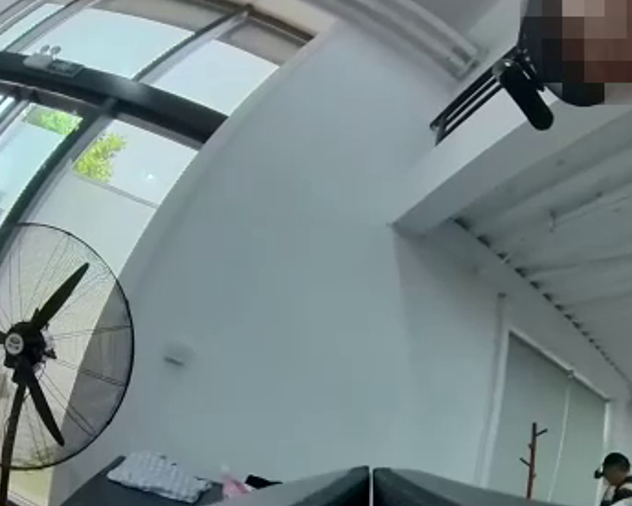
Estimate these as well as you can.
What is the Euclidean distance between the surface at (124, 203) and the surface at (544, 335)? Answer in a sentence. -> The distance is about 13.3 feet.
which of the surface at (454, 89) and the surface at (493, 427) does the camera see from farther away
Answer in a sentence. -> The surface at (454, 89) lies farther out.
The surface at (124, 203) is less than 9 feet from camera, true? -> yes
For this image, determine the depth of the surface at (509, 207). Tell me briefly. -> Maybe 6.0 feet.
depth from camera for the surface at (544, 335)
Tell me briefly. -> Looks like 7.6 feet.
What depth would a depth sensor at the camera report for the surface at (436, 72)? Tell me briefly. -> Approximately 10.8 feet.
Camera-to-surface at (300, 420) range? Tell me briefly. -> About 4.3 feet from the camera.
